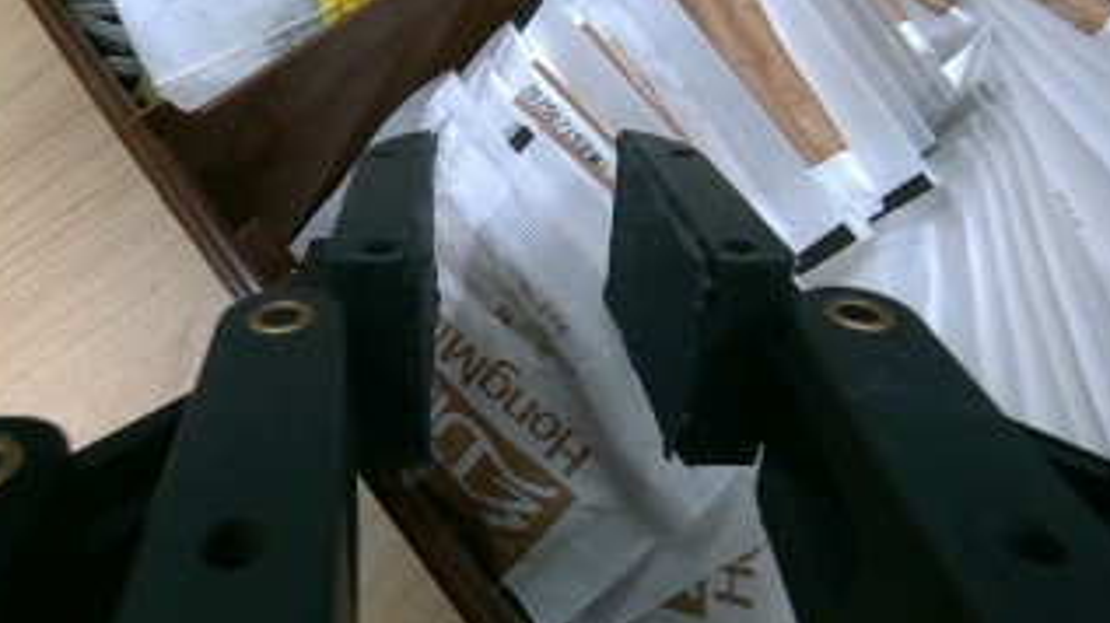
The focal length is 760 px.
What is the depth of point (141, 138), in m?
0.10
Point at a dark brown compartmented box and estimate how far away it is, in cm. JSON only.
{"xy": [243, 159], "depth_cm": 12.3}
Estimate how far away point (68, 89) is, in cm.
18.2
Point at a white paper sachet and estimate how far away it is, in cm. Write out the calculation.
Location: (218, 8)
Opposite edges: (135, 42), (320, 7)
Apparent span = sqrt((320 - 135)^2 + (42 - 7)^2) = 188 px
Physical span: about 3.2 cm
Depth = focal length * physical span / apparent span = 760 * 3.2 / 188 = 12.9 cm
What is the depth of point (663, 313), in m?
0.08
